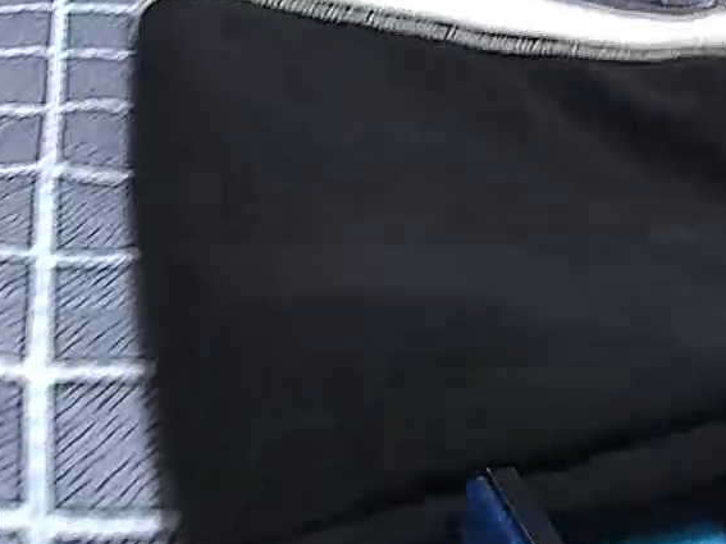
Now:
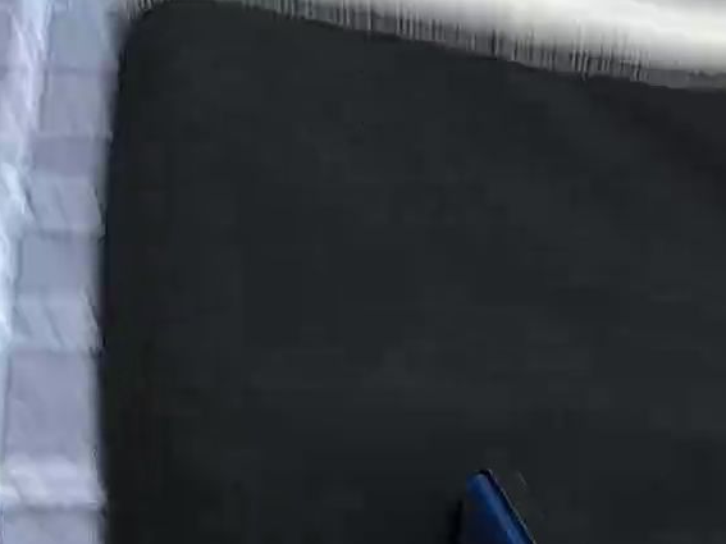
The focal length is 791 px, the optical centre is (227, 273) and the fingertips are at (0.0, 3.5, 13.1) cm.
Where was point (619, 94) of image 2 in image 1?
[555, 79]
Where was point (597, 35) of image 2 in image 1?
[540, 21]
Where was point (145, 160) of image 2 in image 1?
[160, 111]
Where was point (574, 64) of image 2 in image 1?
[519, 44]
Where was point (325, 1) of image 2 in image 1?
out of view
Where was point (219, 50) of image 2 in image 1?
[216, 37]
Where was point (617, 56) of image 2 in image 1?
[558, 36]
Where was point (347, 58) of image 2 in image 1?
[326, 46]
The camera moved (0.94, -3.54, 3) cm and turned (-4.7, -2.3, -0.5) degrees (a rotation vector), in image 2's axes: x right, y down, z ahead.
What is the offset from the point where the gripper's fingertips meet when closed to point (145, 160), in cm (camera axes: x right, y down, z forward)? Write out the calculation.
In image 1: (160, 111)
Lens distortion: small
Corrected for the turn = (160, 111) rotated by (4.7, 2.3, 0.5) degrees = (193, 42)
Shift in y = 42 - 160 = -118 px
Pixels from centre = 42 - 273 = -231 px
Depth = (focal length * move down - pixels from centre * move ahead) / shift = (791 * (-3.54) - (-231) * 3) / (-118) = (-2800.14 - (-693)) / (-118) = -2107.14 / (-118) = 17.9 cm
Right of the camera = (x - centre x) * depth / focal length = (145 - 227) * 17.9 / 791 = -1.9 cm
Down from the camera = (y - centre y) * depth / focal length = (160 - 273) * 17.9 / 791 = -2.6 cm
Offset = (right, down, depth) - fingertips = (-1.9, -2.6, 17.9) - (0.0, 3.5, 13.1) = (-1.9, -6.1, 4.8) cm
Is that point where the fingertips would close? no
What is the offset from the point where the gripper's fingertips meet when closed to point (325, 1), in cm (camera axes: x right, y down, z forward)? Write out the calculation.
In image 1: out of view, so can't triangulate
Estimated depth: about 21.4 cm
Right of the camera: about 2.8 cm
Down from the camera: about -7.7 cm
Offset = (right, down, depth) - fingertips = (2.8, -7.7, 21.4) - (0.0, 3.5, 13.1) = (2.8, -11.2, 8.3) cm
Is that point where the fingertips would close? no
